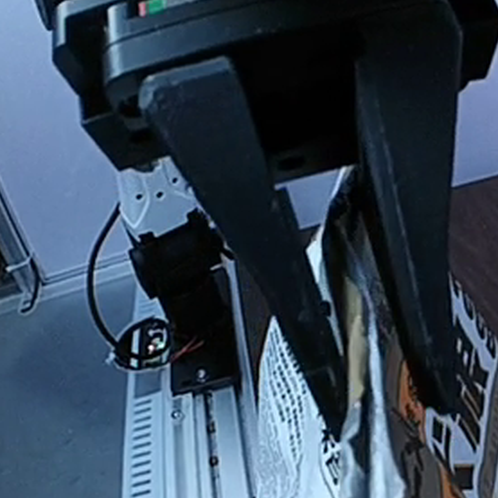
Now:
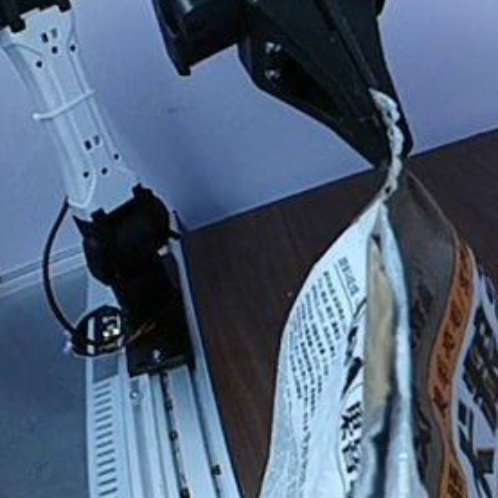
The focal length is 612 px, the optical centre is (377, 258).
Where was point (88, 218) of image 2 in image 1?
[137, 237]
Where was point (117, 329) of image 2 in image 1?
[163, 343]
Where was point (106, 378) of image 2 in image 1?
[148, 394]
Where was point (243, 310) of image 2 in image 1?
hidden
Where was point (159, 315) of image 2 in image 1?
[207, 332]
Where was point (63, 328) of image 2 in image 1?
[105, 339]
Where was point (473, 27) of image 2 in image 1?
out of view
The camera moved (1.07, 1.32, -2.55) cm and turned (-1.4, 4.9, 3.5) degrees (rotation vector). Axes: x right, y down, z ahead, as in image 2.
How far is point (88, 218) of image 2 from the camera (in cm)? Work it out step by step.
Match in image 1: (137, 237)
Lens distortion: too large to triangulate
Estimated depth ≈ 52.0 cm
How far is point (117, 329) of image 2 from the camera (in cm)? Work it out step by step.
Match in image 1: (163, 343)
Lens distortion: too large to triangulate
Estimated depth ≈ 62.0 cm
